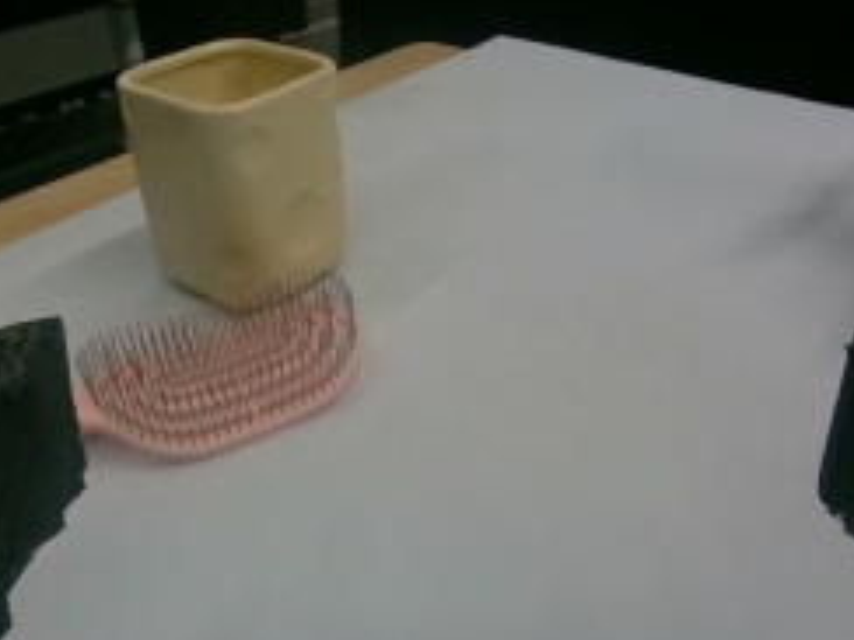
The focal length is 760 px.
1. If the cup must end up exactly halfway across the photo, which way does it travel, left or right?
Right.
2. To shove the pink hairbrush toward the middle of the image, which side of it do you press on, right or left?
Left.
3. Would nudging the camera leftward bring the cup closer to the middle of the view?
Yes.
